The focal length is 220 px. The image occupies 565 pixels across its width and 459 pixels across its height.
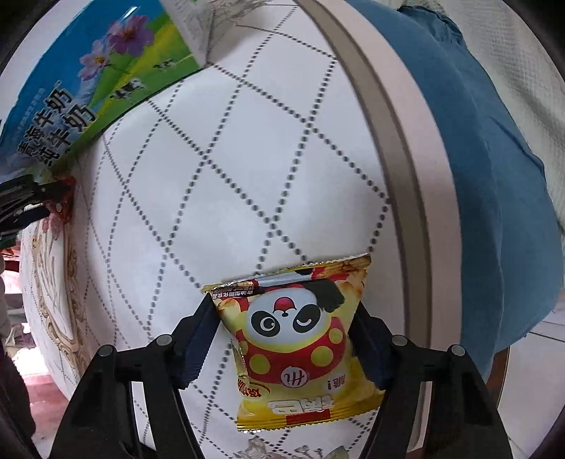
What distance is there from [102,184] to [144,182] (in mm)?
53

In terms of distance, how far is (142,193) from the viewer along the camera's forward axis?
0.119 m

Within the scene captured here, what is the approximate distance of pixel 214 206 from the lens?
4.37 inches

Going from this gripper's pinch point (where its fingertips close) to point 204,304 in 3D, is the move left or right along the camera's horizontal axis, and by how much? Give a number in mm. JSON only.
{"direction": "left", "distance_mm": 37}

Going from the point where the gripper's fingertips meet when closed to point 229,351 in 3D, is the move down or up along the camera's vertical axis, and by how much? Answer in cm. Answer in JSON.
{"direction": "down", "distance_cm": 2.6}

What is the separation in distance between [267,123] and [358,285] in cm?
9.5

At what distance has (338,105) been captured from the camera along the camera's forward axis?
0.105 m

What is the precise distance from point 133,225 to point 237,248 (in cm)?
7.8

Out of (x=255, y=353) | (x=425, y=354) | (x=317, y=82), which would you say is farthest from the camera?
(x=317, y=82)

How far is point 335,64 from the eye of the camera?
106mm

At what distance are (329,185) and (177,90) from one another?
0.132m

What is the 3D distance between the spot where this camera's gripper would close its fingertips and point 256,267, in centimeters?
3.6

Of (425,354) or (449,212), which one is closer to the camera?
(425,354)

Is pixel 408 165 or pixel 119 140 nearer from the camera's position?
pixel 408 165

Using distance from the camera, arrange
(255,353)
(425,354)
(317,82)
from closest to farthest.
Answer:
(425,354) < (255,353) < (317,82)

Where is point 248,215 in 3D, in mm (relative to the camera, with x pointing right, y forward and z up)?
(-17, 107, 11)

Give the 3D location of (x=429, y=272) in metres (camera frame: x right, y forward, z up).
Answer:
(0.074, 0.092, -0.018)

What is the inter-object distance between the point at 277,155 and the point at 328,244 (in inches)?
2.04

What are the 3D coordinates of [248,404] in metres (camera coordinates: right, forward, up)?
(-0.016, 0.080, -0.079)

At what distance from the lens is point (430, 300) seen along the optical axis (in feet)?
0.297

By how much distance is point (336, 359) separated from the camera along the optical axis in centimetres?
8.0

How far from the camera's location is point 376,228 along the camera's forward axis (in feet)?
0.321

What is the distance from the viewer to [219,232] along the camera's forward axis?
109mm

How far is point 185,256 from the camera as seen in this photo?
0.367ft

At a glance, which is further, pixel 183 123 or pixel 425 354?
pixel 183 123

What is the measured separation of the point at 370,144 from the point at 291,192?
0.049 m

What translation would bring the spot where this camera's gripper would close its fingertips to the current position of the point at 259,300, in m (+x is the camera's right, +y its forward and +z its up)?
(-0.011, -0.043, 0.011)
